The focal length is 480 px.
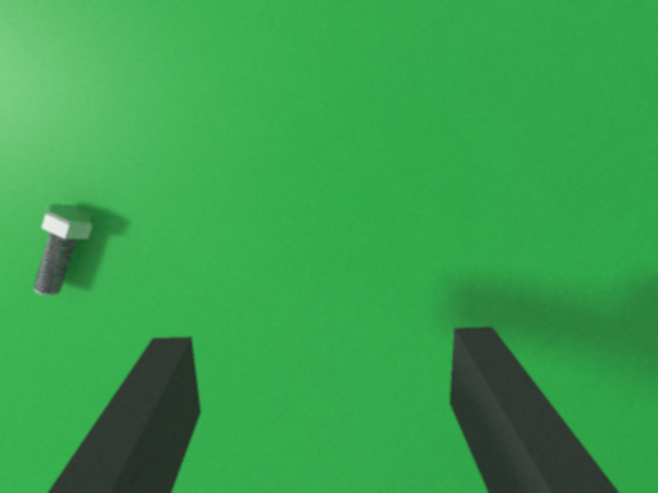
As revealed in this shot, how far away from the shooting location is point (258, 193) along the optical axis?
0.591 feet

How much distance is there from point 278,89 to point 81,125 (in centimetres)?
7.6

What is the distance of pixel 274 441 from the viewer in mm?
211

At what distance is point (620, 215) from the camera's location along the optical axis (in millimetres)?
172

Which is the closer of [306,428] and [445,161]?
[445,161]

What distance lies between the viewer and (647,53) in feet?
0.516

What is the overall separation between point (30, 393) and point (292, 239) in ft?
0.463

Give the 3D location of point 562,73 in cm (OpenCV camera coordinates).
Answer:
(7.9, -5.8, 16.1)

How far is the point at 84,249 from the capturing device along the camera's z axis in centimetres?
19.2

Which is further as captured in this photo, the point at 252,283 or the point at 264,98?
the point at 252,283

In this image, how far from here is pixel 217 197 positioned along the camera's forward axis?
0.596 feet

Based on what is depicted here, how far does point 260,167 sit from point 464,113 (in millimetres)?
76

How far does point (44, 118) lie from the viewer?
17.8 centimetres

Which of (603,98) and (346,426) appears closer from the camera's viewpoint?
(603,98)

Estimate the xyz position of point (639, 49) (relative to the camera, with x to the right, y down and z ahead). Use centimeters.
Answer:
(10.3, -6.5, 15.7)

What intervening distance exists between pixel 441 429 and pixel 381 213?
0.320 ft

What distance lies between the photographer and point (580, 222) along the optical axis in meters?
0.174
